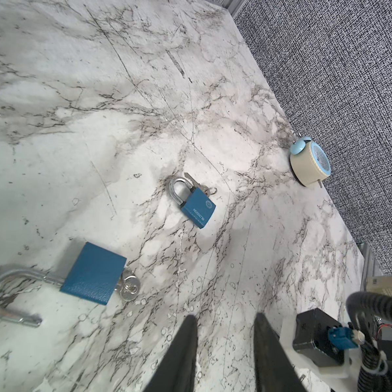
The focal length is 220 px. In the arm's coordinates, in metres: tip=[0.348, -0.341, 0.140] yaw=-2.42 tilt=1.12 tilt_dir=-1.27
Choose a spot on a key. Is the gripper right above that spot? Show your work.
Key: pixel (130, 288)
Going straight down, the gripper lands at: (120, 329)
Gap right in the picture ≈ 0.000 m
Gap up in the picture ≈ 0.028 m
Picture right, in the arm's axes = (cos(yaw), sin(yaw)) = (cos(-2.42), sin(-2.42)) = (-0.751, -0.661)
Picture up, in the arm's axes = (-sin(yaw), cos(yaw)) = (0.661, -0.751)
Move = gap right · picture right + gap up · picture up = 0.000 · (-0.751, -0.661) + 0.028 · (0.661, -0.751) = (0.019, -0.021) m
New position = tip + move = (0.348, -0.341) + (0.019, -0.021) = (0.367, -0.362) m
Length of the move = √(0.019² + (-0.021)²) = 0.028 m
Lined up (within 0.02 m)? 0.028 ≥ 0.02, so no
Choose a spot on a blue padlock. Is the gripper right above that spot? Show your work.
Blue padlock: pixel (93, 273)
Going straight down, the gripper lands at: (120, 329)
Gap right in the picture ≈ -0.032 m
Gap up in the picture ≈ 0.036 m
Picture right, in the arm's axes = (cos(yaw), sin(yaw)) = (cos(-2.42), sin(-2.42)) = (-0.751, -0.661)
Picture up, in the arm's axes = (-sin(yaw), cos(yaw)) = (0.661, -0.751)
Move = gap right · picture right + gap up · picture up = -0.032 · (-0.751, -0.661) + 0.036 · (0.661, -0.751) = (0.048, -0.006) m
New position = tip + move = (0.348, -0.341) + (0.048, -0.006) = (0.396, -0.347) m
Length of the move = √(0.048² + (-0.006)²) = 0.048 m
Lined up (within 0.02 m)? 0.048 ≥ 0.02, so no
